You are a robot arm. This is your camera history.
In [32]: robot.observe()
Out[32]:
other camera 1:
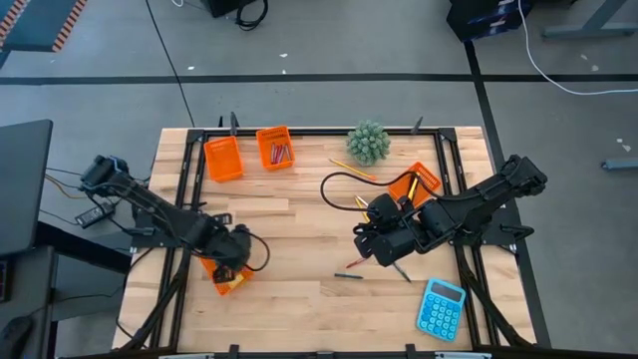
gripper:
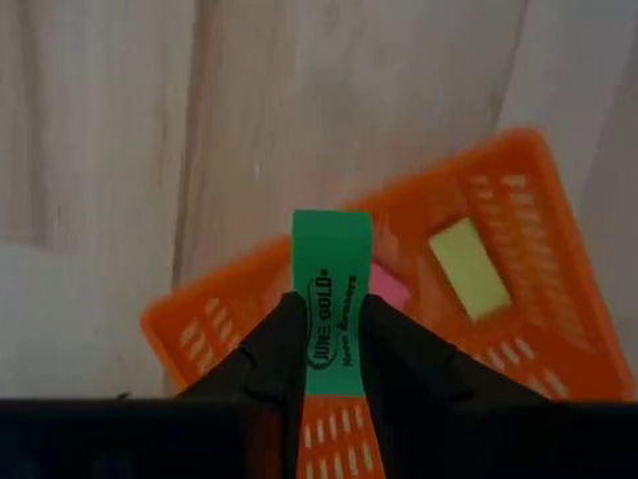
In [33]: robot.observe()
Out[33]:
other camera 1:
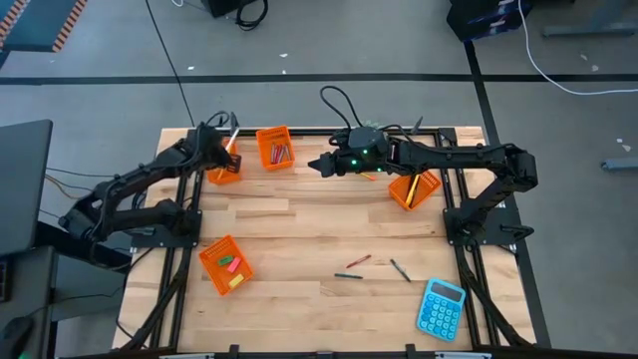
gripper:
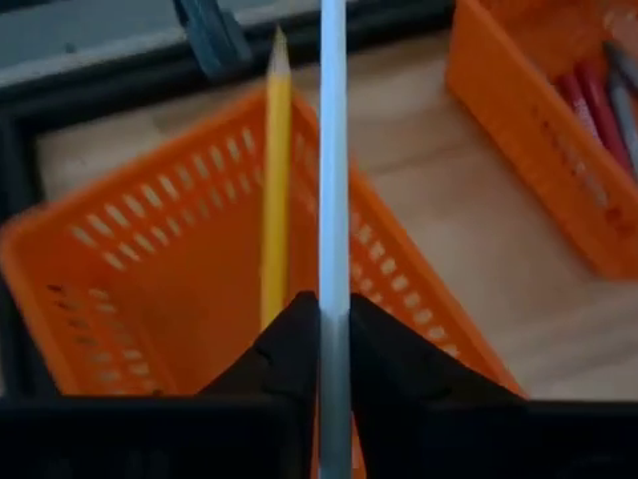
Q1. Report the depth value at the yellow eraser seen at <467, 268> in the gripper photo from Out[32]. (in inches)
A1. 8

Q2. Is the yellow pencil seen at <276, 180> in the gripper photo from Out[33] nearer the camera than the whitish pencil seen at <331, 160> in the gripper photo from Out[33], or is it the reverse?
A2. whitish pencil

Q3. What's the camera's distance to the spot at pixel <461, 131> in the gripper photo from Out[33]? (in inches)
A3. 9

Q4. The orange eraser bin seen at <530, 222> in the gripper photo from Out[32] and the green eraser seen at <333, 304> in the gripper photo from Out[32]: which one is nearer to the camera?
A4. green eraser

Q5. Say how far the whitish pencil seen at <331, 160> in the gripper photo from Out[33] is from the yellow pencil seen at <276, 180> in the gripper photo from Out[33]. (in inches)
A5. 2

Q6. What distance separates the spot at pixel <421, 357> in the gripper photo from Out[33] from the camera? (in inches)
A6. 3

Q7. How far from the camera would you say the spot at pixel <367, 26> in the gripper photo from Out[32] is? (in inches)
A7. 7

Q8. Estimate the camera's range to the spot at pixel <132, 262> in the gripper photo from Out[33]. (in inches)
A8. 7

